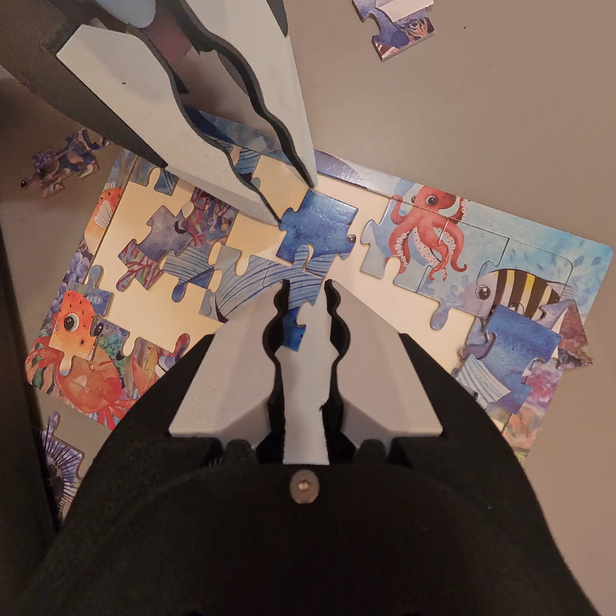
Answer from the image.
Query: Tell me the distance between the surface at (303, 219) and the surface at (433, 277).
Result: Looks like 8.5 centimetres.
Query: Which is closer to the camera if you compare the surface at (467, 434) and the surface at (303, 219)?
Result: It's the surface at (467, 434).
Query: Range to the surface at (499, 87)?
Result: The camera is 15.0 centimetres from the surface at (499, 87).
Query: How far is the surface at (433, 277) from me, looking through this camera?
Result: Roughly 14.8 centimetres from the viewpoint.
Query: The surface at (142, 145) further away than the surface at (615, 307)? Return a boolean.
Result: false
Query: What's the depth of the surface at (187, 120) in this frame?
Result: Somewhere near 10.6 centimetres.
